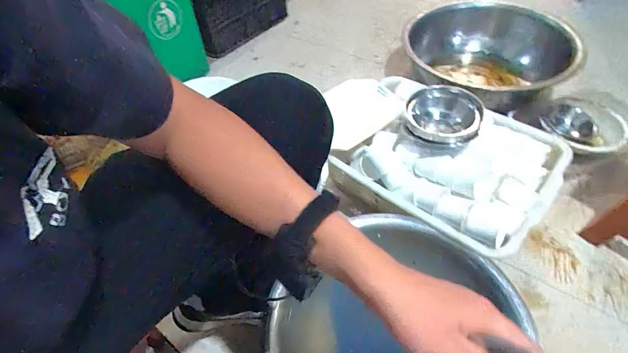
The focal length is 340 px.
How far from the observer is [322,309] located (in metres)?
0.63

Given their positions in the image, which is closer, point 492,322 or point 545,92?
point 492,322

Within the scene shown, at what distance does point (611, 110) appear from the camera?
1.04 m

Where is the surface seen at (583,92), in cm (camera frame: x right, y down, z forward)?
(79.1, -24.5, 100.6)

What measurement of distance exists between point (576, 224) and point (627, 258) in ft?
0.39

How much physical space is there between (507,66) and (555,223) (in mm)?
656

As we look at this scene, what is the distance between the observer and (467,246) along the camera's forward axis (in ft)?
2.24

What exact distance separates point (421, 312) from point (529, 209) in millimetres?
569

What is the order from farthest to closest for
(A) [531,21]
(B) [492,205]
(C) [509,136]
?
(A) [531,21]
(C) [509,136]
(B) [492,205]

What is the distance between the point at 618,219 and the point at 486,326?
2.561 ft

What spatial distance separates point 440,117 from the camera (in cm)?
83.3

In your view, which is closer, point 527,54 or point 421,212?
point 421,212

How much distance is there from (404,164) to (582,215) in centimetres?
51.2

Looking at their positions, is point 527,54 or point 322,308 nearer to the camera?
point 322,308

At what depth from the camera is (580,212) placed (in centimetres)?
90.1

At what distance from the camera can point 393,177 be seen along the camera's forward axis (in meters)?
0.83

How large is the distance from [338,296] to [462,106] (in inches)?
20.92

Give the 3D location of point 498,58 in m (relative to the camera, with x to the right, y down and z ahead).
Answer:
(0.697, -0.444, 1.290)

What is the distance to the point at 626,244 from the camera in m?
0.81

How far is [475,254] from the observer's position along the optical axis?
0.67 m

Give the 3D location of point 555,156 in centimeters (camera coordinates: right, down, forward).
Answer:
(57.0, -4.7, 80.8)

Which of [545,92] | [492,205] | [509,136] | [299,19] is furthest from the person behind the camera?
[299,19]

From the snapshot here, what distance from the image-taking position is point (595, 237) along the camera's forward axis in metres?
0.83
